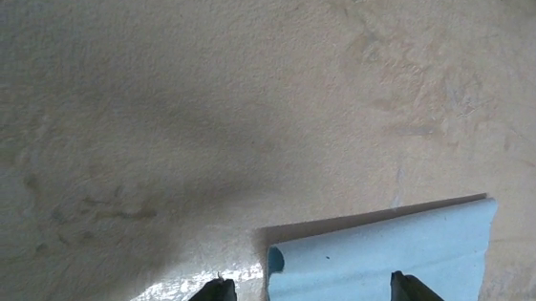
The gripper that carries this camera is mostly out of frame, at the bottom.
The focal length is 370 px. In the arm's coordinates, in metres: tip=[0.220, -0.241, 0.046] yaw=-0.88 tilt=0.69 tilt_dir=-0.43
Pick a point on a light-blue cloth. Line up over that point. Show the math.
Light-blue cloth: at (330, 280)
Going straight down, the gripper lands at: (249, 253)
Offset right in the image ≈ 0.032 m
Offset up in the image ≈ -0.018 m
Image right, in the arm's axes = (cos(yaw), sin(yaw)) = (cos(-0.88), sin(-0.88)) = (0.637, -0.771)
Image up, in the arm's axes = (-sin(yaw), cos(yaw)) = (0.771, 0.637)
Move = offset right × image right + offset up × image up = 0.032 × (0.637, -0.771) + (-0.018) × (0.771, 0.637) = (0.007, -0.036) m
Target = tip + move = (0.220, -0.241) + (0.007, -0.036) = (0.227, -0.277) m
Distance to move = √(0.007² + (-0.036)²) = 0.037 m
Lined up before the move (within 0.02 m)? 0.037 ≥ 0.02, so no
